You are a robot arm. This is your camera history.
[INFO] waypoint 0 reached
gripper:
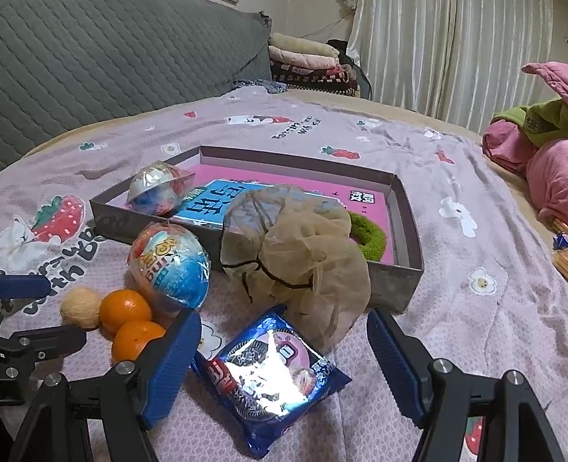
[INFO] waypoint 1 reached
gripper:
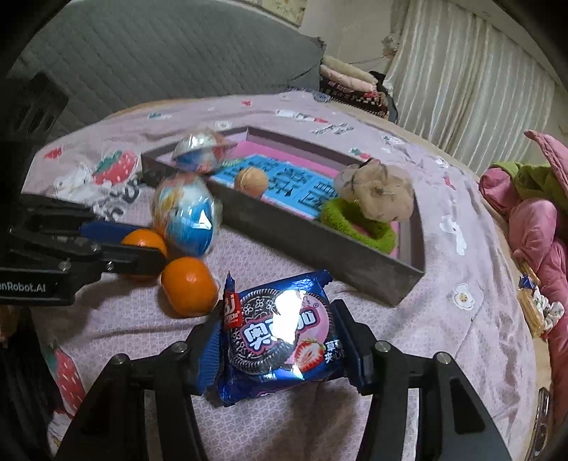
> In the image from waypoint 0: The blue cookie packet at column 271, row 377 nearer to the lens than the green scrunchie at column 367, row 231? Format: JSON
{"result": true}
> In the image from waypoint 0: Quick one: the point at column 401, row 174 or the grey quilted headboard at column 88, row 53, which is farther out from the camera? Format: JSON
{"result": "grey quilted headboard at column 88, row 53"}
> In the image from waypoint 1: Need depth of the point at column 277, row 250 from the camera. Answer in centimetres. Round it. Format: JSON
{"result_cm": 17}
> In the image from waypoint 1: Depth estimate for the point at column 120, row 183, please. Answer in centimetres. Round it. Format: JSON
{"result_cm": 20}
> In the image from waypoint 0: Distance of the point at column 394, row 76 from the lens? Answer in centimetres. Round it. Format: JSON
{"result_cm": 225}
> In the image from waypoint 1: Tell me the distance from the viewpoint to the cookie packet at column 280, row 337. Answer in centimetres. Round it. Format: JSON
{"result_cm": 9}
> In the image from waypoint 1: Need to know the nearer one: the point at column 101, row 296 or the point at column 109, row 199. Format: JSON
{"result": "point at column 101, row 296"}
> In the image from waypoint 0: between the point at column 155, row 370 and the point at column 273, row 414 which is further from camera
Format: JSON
{"result": "point at column 273, row 414"}
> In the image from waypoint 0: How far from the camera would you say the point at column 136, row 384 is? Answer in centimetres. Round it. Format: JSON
{"result_cm": 7}
